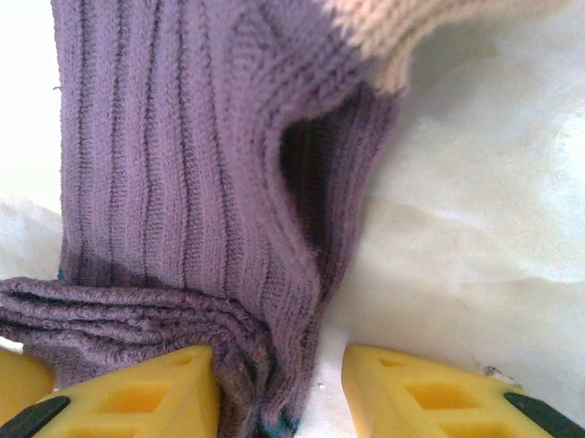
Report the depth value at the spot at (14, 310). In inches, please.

3.9 in.

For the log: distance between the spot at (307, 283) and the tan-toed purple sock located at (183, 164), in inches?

1.4 in.

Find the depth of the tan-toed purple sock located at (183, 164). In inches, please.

3.0 in.

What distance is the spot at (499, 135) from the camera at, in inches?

2.4 in.

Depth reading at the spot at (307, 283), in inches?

2.9 in.

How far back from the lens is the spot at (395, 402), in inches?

2.5 in.

